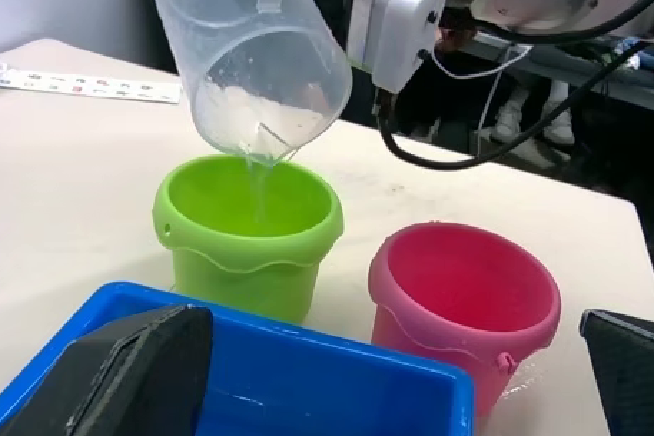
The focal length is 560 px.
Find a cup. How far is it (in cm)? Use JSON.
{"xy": [284, 219], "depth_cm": 38.3}
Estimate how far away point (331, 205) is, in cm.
34.4
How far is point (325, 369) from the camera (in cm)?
28.2
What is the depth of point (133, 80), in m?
0.670
